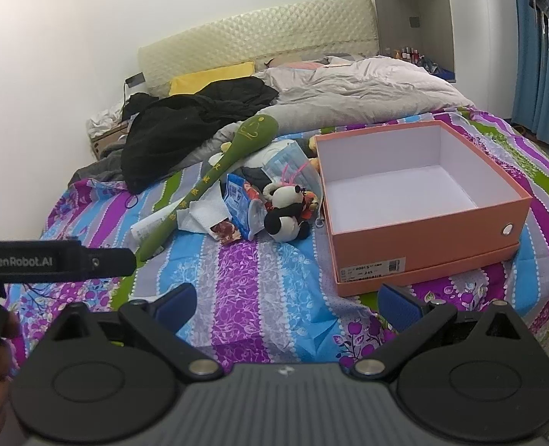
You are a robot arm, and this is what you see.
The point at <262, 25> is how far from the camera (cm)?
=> 169.9 centimetres.
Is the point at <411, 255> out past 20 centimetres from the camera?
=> Yes.
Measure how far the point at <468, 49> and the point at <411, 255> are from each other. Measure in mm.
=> 2033 millimetres.
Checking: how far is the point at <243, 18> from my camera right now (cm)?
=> 165.9 centimetres.
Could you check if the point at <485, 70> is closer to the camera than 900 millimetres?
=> No.
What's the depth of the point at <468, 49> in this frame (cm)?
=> 138.0 centimetres.
